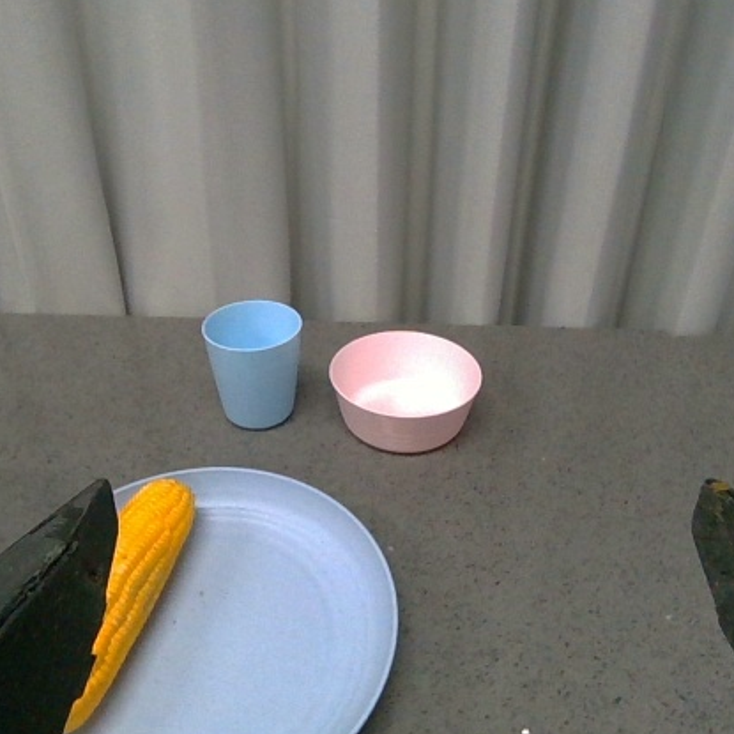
(1) Tell me how to nudge the arm so it's aiming right at the corn at column 158, row 517. (in m) Round it.
Solution: Correction is 0.11 m to the left and 0.24 m down.
(2) How much further along its pointing direction must the tool tip go to reach the level of the plate at column 264, row 653? (in m) Round it.
Solution: 0.17 m forward.
(3) Whether the plate at column 264, row 653 is to the gripper's right. (Y/N)
Solution: N.
(4) Measured only along the gripper's pointing direction, how far away from the fingertips is the corn at column 158, row 517? (in m) Round it.
Solution: I'd say 0.24 m.
